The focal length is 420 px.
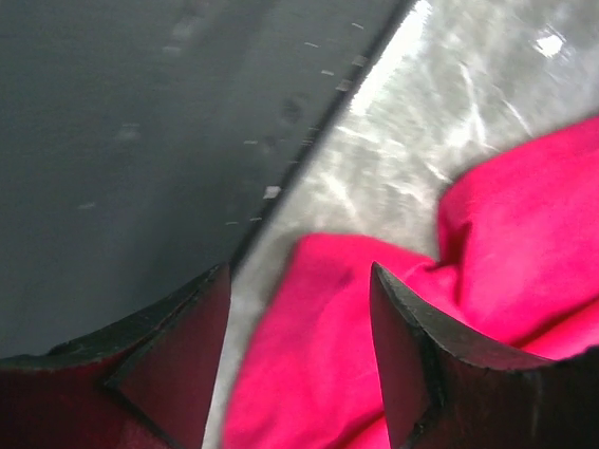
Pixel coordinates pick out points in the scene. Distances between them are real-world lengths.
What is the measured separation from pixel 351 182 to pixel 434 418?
0.400ft

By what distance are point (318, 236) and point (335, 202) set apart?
17 mm

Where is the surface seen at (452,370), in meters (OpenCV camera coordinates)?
(0.023, 0.022, 0.062)

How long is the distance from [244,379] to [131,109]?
13.2 centimetres

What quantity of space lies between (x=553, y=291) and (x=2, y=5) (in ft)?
0.862

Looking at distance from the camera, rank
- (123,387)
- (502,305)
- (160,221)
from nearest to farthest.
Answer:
(123,387), (160,221), (502,305)

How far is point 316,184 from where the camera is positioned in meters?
0.178

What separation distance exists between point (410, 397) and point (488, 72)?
5.67 inches

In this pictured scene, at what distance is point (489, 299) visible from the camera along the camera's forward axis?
200mm

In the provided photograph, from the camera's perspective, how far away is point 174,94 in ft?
0.509

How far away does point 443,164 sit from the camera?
0.183 meters

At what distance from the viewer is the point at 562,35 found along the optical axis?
171 millimetres

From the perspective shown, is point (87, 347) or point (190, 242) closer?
point (87, 347)

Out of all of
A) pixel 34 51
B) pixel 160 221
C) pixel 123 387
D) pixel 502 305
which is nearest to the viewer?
pixel 123 387

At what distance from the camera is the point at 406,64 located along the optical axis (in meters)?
0.167

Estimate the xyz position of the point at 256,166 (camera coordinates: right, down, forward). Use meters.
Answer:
(-0.018, -0.024, 0.170)

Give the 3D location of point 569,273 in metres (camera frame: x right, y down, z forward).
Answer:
(0.139, 0.025, 0.208)

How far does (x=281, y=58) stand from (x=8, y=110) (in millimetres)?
99

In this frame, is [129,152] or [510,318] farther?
[510,318]

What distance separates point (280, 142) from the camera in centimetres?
16.9

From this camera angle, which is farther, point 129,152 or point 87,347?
point 129,152

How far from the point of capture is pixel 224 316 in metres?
0.144

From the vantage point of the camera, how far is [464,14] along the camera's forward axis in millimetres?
163
